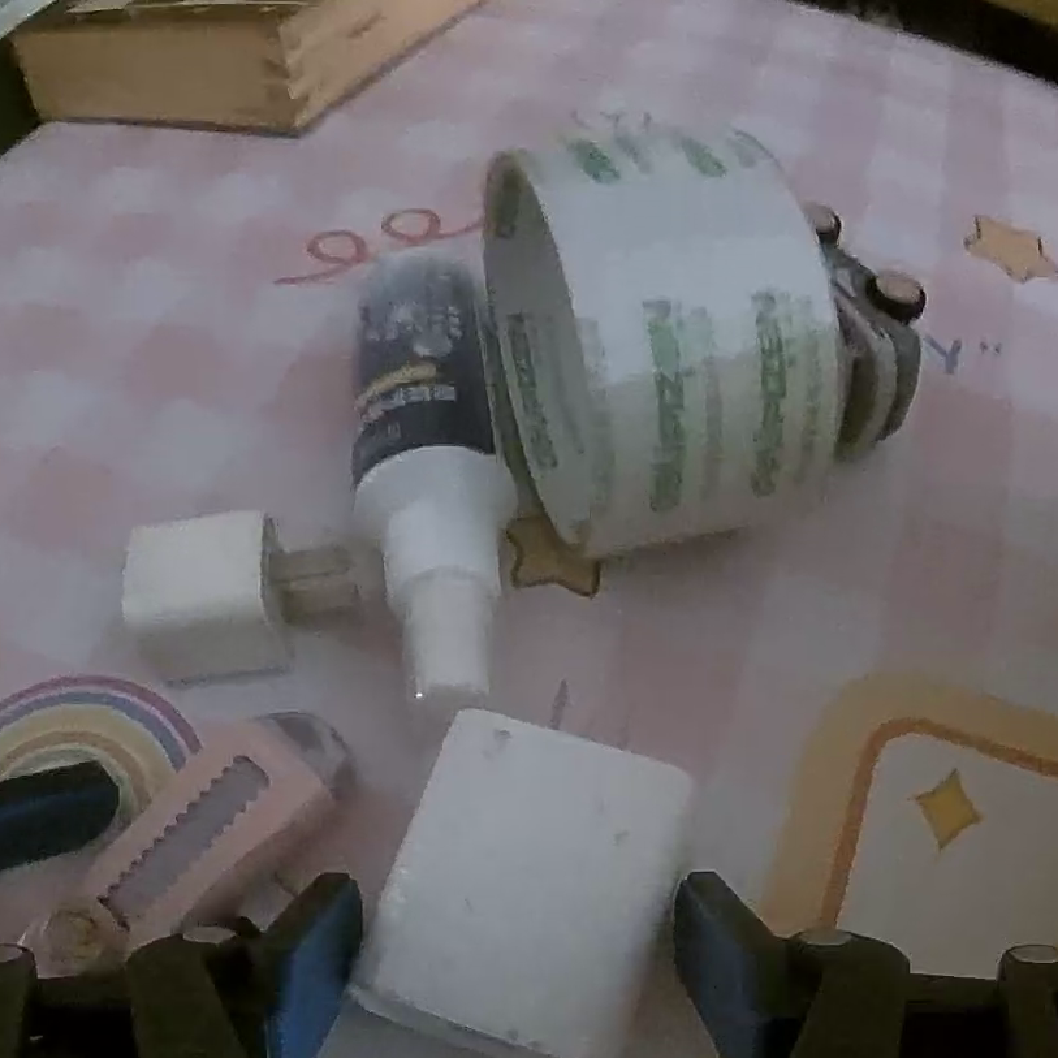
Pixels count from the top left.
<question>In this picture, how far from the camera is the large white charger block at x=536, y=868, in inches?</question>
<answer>5.3</answer>
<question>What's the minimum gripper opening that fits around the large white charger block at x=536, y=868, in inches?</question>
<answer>1.5</answer>
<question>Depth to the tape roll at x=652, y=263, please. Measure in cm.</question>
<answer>14.4</answer>
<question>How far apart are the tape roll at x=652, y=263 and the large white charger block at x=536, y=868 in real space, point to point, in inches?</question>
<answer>3.7</answer>
